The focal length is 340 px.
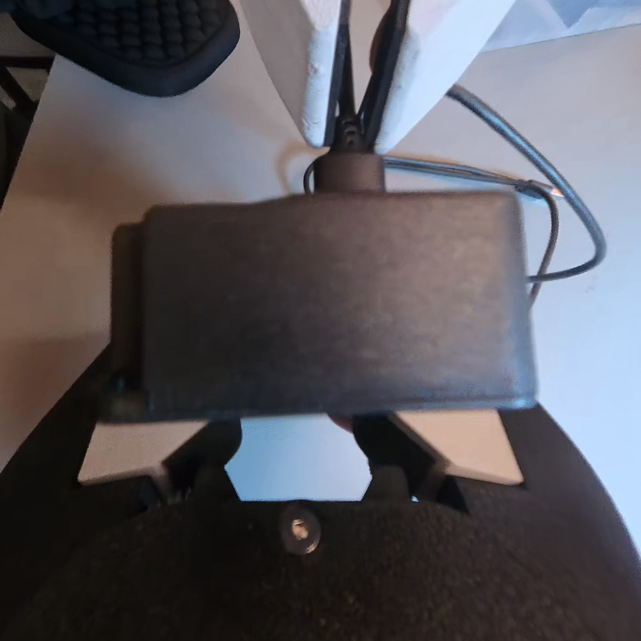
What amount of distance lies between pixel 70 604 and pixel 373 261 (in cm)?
5.7

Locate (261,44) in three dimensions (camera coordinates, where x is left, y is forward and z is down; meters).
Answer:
(0.011, 0.059, -0.052)

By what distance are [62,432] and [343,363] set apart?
6.4cm

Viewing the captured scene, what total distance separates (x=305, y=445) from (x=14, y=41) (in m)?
0.469

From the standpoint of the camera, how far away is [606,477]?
228mm

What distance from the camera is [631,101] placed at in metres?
0.318

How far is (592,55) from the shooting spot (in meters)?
0.328

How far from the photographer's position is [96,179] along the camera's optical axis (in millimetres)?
227

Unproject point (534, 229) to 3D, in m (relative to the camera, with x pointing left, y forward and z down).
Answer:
(-0.164, 0.268, -0.072)

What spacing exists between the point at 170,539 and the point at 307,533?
0.020m

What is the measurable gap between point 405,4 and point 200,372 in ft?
0.204

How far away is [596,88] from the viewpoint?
317 mm

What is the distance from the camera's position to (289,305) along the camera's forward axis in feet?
0.135

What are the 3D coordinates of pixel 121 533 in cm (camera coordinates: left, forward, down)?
(2.9, 5.0, 3.1)

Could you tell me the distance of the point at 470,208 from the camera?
4.4 centimetres

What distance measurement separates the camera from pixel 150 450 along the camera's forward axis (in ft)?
0.212

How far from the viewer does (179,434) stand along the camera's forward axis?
2.66 inches

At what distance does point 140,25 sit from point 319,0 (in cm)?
30.1
